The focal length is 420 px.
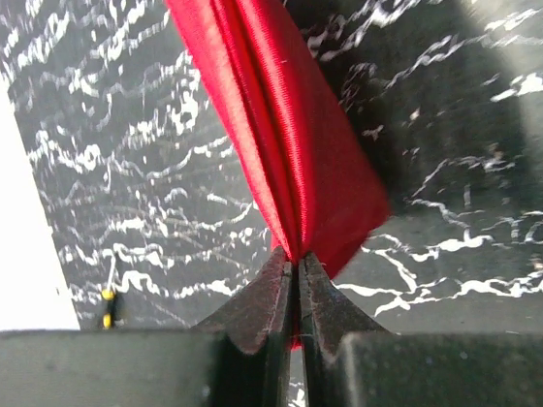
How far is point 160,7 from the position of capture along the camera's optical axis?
420 mm

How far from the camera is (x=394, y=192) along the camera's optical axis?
314mm

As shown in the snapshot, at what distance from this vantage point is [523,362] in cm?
3.1

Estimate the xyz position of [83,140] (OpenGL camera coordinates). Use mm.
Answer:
(-241, 81, -558)

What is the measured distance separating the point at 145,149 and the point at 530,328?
41.0 cm

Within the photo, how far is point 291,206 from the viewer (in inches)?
5.53

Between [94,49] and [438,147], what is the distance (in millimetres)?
412

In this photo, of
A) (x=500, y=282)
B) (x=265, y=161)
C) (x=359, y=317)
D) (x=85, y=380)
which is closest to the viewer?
(x=85, y=380)

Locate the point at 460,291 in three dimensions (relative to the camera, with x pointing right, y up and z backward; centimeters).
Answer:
(13.9, -6.5, -29.8)

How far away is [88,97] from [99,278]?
25.5 cm

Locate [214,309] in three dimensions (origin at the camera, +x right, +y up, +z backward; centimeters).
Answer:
(-6.2, -11.9, -47.3)

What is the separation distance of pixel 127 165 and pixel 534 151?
0.427m

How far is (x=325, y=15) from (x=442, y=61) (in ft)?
0.321

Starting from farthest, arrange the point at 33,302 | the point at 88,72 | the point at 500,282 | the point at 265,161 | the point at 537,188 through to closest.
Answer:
the point at 33,302 > the point at 88,72 > the point at 500,282 > the point at 537,188 > the point at 265,161

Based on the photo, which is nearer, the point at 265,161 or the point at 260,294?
the point at 260,294

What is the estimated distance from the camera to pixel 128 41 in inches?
18.14

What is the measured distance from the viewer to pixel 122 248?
0.561 metres

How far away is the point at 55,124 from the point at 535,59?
57.5 centimetres

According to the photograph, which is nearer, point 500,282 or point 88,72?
point 500,282

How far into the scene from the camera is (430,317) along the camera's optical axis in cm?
31.8

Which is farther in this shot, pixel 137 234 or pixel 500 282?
pixel 137 234

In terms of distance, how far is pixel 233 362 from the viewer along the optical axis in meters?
0.043

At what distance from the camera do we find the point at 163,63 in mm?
435
